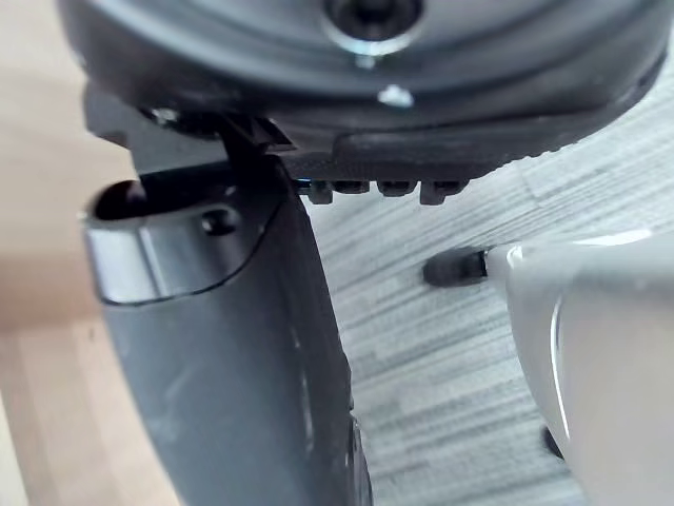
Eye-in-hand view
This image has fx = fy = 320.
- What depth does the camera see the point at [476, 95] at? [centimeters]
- I'd say 4.7 centimeters.
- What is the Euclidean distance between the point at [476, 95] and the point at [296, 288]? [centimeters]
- roughly 4.4 centimeters
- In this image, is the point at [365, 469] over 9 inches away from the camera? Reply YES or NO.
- NO.
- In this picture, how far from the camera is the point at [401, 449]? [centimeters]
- 64.7 centimeters.
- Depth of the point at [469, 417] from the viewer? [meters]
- The camera is 0.597 meters from the point at [469, 417].
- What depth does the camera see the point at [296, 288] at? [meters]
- 0.060 meters from the camera.
